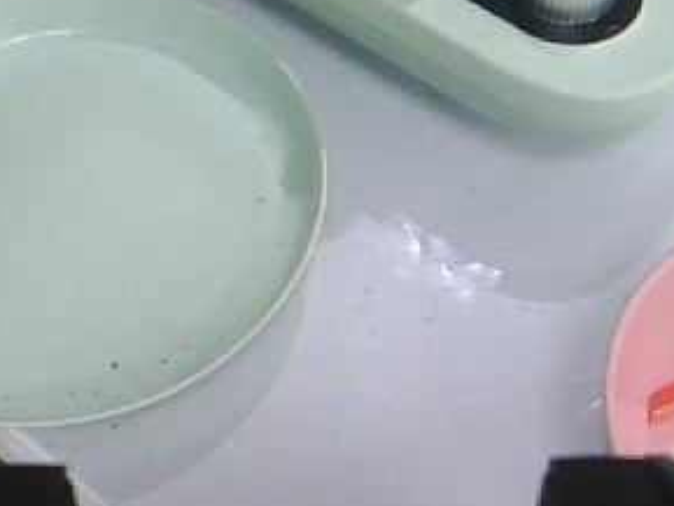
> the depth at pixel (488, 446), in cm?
Pixel (488, 446) sits about 37.2cm away.
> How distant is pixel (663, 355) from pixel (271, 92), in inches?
Just about 6.6in.
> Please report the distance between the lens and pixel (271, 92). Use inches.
Somewhere near 16.6in.
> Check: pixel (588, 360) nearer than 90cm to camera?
yep
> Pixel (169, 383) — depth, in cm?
It's 36.7cm away.
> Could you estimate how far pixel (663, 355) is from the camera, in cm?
Maybe 35.6cm.
